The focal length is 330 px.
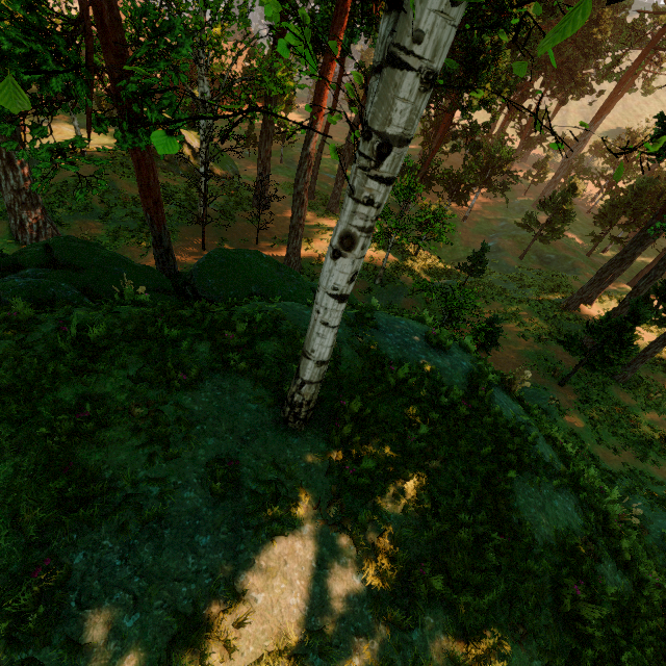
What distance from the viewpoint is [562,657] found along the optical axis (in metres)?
4.91

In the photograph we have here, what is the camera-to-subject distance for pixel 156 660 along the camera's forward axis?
3.31 meters

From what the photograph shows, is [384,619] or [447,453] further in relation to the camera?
[447,453]

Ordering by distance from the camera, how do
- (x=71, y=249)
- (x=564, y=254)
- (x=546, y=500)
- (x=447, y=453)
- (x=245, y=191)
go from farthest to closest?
(x=564, y=254) → (x=245, y=191) → (x=71, y=249) → (x=546, y=500) → (x=447, y=453)

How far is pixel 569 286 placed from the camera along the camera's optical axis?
3044 centimetres

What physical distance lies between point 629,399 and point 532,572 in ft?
68.8

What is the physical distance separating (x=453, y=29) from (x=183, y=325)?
5.95 metres

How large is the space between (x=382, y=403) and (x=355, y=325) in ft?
6.99

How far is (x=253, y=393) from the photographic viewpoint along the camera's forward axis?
5777 millimetres

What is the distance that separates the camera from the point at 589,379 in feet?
68.6

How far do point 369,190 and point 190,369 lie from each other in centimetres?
429

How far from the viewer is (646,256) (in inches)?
1730

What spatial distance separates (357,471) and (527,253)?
40.5 metres

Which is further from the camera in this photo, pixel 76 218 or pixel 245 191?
pixel 245 191

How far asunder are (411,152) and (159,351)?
59.1 metres

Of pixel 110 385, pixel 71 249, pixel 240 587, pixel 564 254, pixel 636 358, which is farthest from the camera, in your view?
pixel 564 254

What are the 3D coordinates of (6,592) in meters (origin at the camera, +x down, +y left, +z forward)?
(2.51, 3.16, 3.22)

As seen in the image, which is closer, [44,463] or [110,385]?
[44,463]

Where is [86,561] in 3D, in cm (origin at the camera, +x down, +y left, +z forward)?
(251, 270, 365)

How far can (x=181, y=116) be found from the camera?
7.58 meters

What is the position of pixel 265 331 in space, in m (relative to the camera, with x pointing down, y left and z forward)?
(-0.03, 1.39, 6.92)

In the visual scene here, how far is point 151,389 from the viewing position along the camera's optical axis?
17.0 ft

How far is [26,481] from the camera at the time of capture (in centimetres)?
402
